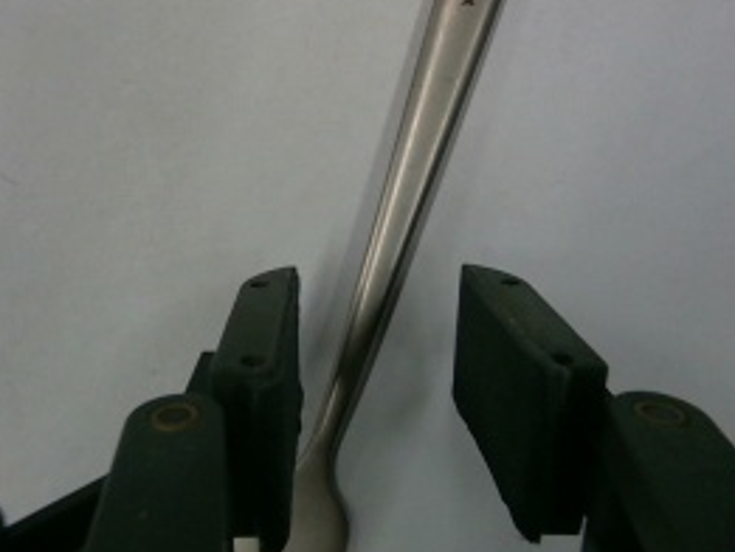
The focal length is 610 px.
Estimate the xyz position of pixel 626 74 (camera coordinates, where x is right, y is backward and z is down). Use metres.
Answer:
(0.050, -0.120, -0.039)

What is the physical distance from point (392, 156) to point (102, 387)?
0.074 metres

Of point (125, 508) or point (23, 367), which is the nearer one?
point (125, 508)

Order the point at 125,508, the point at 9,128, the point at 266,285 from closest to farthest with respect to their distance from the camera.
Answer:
the point at 125,508, the point at 266,285, the point at 9,128

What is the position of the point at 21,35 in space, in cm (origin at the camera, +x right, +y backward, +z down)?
(-7.0, -11.8, -4.8)

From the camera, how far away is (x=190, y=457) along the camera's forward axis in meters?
0.061

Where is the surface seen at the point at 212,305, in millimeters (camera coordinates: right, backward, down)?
(-31, -120, 6)

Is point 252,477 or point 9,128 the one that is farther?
point 9,128

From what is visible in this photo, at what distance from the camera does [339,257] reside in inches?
4.72

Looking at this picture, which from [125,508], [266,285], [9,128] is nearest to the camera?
[125,508]

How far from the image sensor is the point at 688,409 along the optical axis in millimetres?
71

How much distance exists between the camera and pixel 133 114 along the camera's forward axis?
4.67 inches

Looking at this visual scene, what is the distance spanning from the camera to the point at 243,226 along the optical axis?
119mm

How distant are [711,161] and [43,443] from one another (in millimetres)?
143

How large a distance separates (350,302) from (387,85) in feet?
0.141

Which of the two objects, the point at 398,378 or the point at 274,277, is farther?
the point at 398,378

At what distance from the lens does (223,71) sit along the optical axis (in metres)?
0.119

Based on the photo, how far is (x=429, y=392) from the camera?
121mm

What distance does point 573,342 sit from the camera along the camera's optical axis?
7.7 cm

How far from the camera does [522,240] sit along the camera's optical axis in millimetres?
121

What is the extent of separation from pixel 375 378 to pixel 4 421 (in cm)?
7.6

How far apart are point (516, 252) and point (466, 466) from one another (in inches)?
1.70

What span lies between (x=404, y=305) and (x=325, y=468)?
3.6cm
